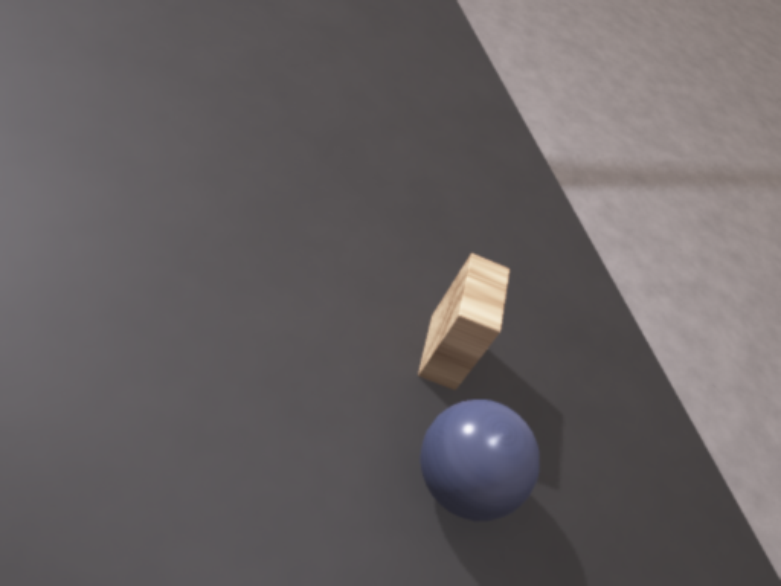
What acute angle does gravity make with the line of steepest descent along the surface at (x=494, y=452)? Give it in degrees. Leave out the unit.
68
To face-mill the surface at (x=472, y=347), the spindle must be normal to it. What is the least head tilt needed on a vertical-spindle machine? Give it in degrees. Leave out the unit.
90
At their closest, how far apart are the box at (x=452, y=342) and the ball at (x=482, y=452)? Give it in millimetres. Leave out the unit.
31
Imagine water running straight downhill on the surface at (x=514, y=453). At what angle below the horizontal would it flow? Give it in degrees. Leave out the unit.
21
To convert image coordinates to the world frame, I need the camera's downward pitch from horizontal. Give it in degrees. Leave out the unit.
47
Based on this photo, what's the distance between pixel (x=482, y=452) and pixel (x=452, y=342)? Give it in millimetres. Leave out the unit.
83
